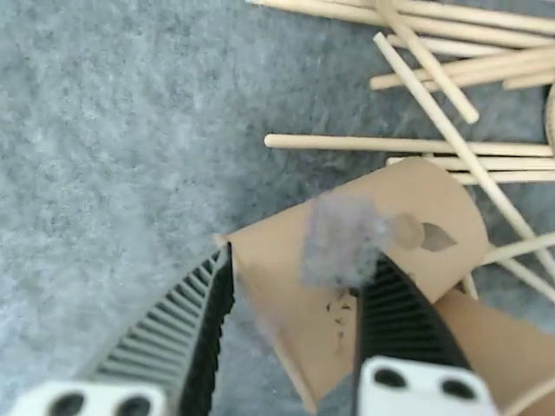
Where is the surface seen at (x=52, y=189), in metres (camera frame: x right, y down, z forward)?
(-0.085, -0.007, 0.156)

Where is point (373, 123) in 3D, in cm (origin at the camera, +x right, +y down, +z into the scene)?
(4.1, -3.3, 15.6)

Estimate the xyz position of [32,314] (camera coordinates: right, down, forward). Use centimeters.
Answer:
(-10.1, 4.6, 16.8)

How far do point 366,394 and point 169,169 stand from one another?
11.4 cm

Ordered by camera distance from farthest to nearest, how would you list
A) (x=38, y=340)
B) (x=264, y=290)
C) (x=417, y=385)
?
(x=38, y=340) > (x=264, y=290) > (x=417, y=385)

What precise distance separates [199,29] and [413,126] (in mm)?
90

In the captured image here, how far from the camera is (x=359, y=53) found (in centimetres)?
15.0

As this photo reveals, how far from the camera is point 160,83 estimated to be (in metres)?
0.148

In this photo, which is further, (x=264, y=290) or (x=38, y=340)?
(x=38, y=340)

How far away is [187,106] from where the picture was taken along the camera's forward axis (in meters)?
0.151

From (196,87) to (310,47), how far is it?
4.5 centimetres

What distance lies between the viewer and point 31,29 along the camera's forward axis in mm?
142

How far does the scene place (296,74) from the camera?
0.492 ft

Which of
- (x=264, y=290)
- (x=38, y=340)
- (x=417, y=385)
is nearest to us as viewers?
(x=417, y=385)

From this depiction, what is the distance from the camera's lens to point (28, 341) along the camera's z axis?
171mm

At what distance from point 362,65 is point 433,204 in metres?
0.059

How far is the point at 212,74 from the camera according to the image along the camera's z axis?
148mm

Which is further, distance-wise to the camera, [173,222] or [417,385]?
[173,222]

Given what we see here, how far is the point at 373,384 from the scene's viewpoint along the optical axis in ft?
0.241

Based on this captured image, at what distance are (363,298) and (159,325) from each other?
0.176 ft

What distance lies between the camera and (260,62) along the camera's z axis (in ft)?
0.485

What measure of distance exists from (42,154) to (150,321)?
95 millimetres
